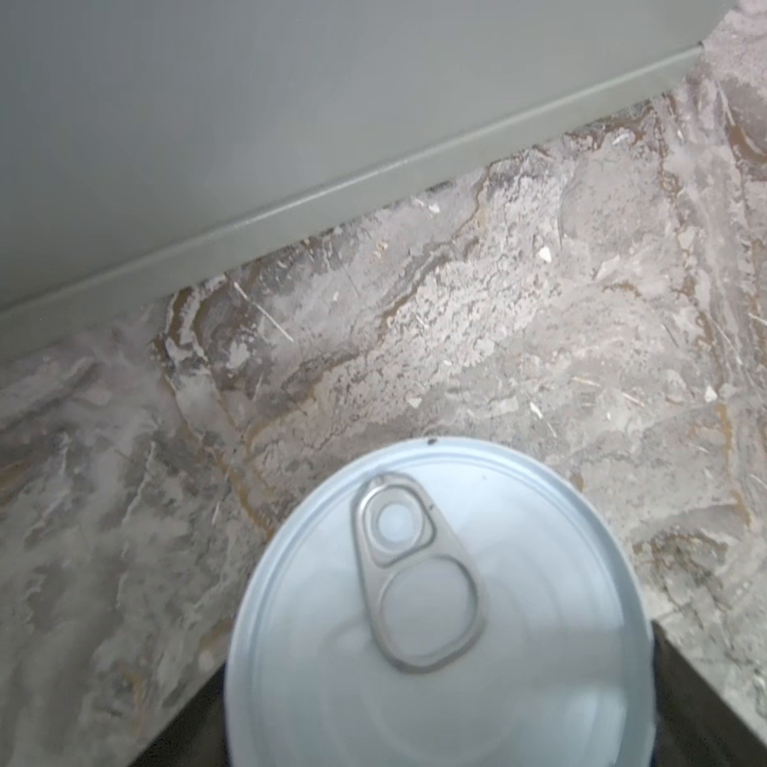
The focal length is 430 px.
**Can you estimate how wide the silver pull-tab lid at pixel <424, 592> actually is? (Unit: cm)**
Approximately 2.0 cm

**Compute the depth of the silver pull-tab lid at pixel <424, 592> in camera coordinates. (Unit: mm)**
Approximately 80 mm

